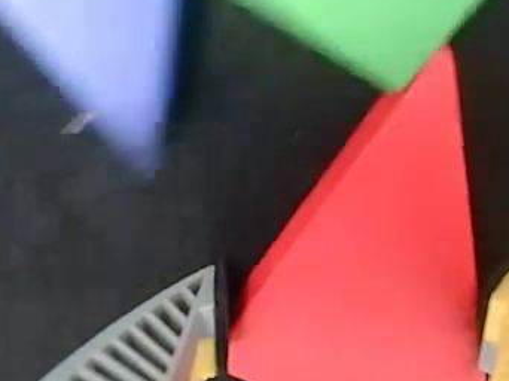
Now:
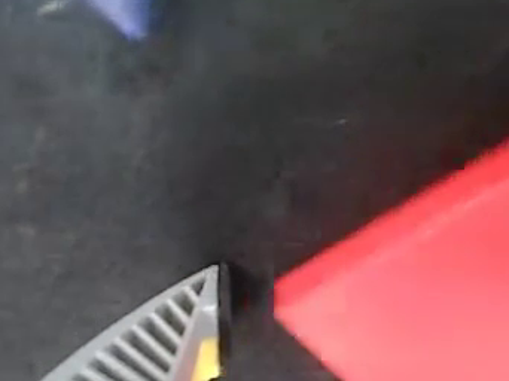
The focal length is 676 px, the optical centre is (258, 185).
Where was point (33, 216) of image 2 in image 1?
[21, 284]
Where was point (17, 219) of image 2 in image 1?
[5, 284]
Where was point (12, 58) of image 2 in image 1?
[39, 157]
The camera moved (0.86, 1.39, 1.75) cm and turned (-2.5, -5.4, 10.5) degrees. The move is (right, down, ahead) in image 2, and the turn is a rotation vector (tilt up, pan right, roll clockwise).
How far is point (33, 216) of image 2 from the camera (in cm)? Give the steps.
Match in image 1: (21, 284)
Lens distortion: small
With the camera's turn undone = (21, 284) rotated by (2.5, 5.4, -10.5) degrees = (110, 286)
Disparity in x = 110 − 33 = 77 px
Pixels from centre = 110 − 258 = -148 px
Depth = (focal length × move right − pixels from centre × move ahead) / disparity = (676 × 0.86 − (-148) × 1.75) / 77 = (581.36 − (-259)) / 77 = 840.36 / 77 = 10.9 cm
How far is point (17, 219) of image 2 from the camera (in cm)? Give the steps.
Match in image 1: (5, 284)
Lens distortion: small
With the camera's turn undone = (5, 284) rotated by (2.5, 5.4, -10.5) degrees = (95, 289)
Disparity in x = 95 − 17 = 78 px
Pixels from centre = 95 − 258 = -163 px
Depth = (focal length × move right − pixels from centre × move ahead) / disparity = (676 × 0.86 − (-163) × 1.75) / 78 = (581.36 − (-285.25)) / 78 = 866.61 / 78 = 11.1 cm
